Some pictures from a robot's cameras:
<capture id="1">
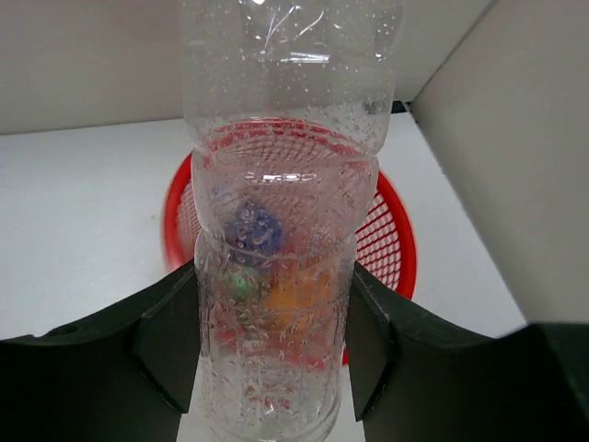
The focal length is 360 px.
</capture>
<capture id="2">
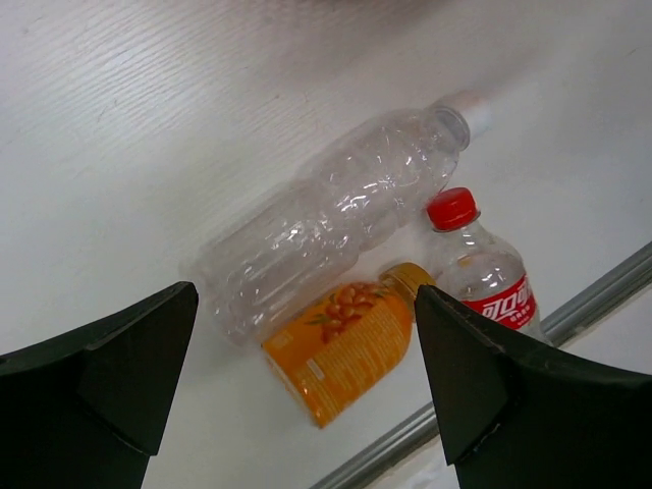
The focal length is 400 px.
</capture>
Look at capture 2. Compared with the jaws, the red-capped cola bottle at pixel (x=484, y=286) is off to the right.
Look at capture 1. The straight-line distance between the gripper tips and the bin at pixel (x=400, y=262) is 28 centimeters.
